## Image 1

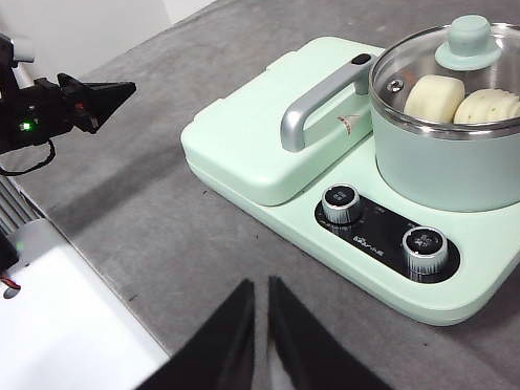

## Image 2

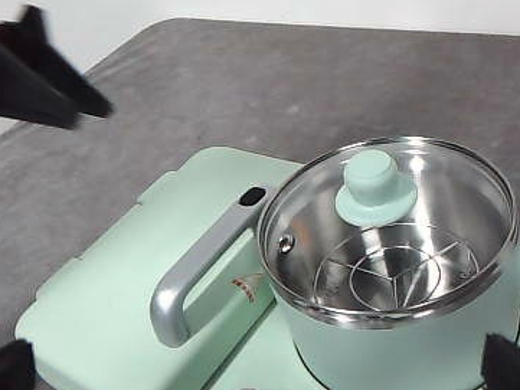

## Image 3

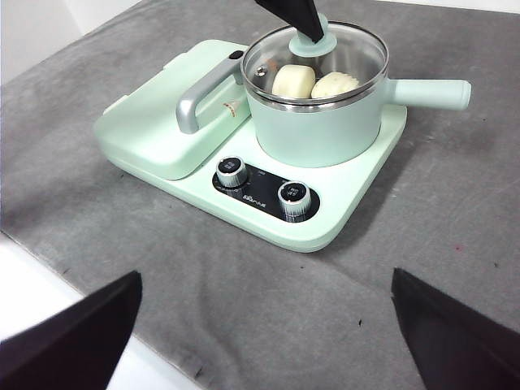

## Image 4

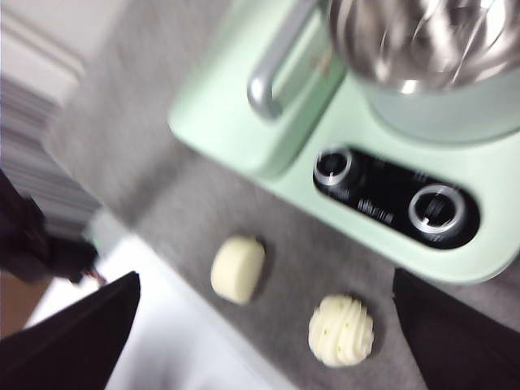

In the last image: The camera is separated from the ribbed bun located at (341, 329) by 30 cm.
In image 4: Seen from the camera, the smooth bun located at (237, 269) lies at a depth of 36 cm.
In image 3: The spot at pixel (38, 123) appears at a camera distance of 67 cm.
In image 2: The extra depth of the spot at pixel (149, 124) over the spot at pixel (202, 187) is 30 cm.
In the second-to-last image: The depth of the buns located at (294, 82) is 41 cm.
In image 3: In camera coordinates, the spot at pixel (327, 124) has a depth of 37 cm.
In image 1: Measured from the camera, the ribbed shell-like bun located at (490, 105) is 39 cm away.
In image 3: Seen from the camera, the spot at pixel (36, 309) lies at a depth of 42 cm.
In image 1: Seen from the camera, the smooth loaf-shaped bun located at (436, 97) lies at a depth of 42 cm.
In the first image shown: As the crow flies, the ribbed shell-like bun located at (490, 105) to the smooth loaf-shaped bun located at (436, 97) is 5 cm.
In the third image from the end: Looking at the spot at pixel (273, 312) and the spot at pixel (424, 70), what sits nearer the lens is the spot at pixel (273, 312).
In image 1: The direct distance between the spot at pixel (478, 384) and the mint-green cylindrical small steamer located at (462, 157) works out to 17 cm.
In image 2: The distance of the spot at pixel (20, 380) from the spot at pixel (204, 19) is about 103 cm.
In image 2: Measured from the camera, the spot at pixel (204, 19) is 109 cm away.
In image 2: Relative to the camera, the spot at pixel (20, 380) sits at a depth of 12 cm.
